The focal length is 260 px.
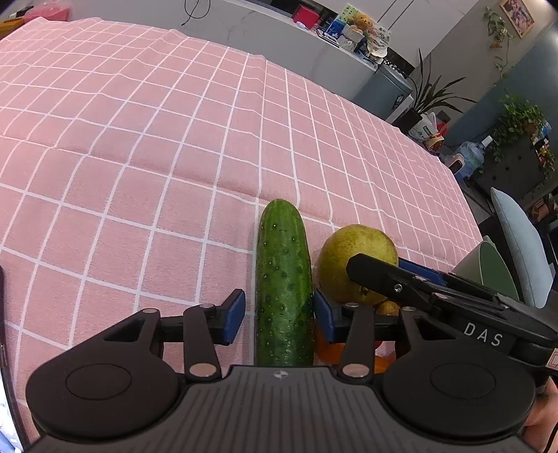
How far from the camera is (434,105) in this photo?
5.155ft

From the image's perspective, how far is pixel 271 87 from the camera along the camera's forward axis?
1.167 feet

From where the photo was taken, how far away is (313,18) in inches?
47.03

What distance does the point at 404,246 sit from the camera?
0.975ft

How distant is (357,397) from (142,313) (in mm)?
81

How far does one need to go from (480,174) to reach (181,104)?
115.04 inches

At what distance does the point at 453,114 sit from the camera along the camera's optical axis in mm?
1863

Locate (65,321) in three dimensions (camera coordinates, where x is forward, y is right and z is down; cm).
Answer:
(11.2, -13.1, 5.4)

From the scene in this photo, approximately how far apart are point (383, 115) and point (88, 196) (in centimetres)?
167.8

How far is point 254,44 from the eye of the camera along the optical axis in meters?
1.240

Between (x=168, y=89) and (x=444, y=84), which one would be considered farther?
(x=444, y=84)

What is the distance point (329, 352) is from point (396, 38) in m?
2.061

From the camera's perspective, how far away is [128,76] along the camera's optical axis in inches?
9.21

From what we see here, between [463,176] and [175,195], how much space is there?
2.602 meters

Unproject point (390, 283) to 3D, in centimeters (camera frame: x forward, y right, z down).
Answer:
(13.3, 6.1, 2.8)

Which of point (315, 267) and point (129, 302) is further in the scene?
point (315, 267)

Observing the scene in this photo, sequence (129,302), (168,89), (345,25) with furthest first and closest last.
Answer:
1. (345,25)
2. (168,89)
3. (129,302)

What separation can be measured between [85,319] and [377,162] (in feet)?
1.359

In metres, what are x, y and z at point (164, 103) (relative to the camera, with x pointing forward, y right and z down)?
(0.238, -0.125, -0.141)

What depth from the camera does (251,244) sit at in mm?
202

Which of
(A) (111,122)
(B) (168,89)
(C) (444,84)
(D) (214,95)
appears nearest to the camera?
(A) (111,122)

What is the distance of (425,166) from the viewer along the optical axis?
1.673ft

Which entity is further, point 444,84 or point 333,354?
point 444,84
